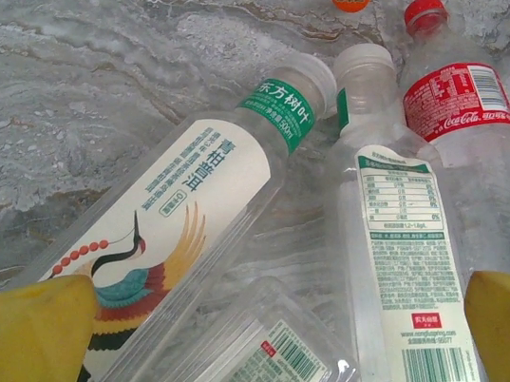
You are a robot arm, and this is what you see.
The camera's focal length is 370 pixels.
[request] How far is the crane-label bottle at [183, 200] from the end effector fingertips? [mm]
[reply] 72 mm.
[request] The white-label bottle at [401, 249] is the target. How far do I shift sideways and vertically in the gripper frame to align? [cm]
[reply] Right 5.8 cm, down 4.3 cm.
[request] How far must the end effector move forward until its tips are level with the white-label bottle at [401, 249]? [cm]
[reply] 6.9 cm.
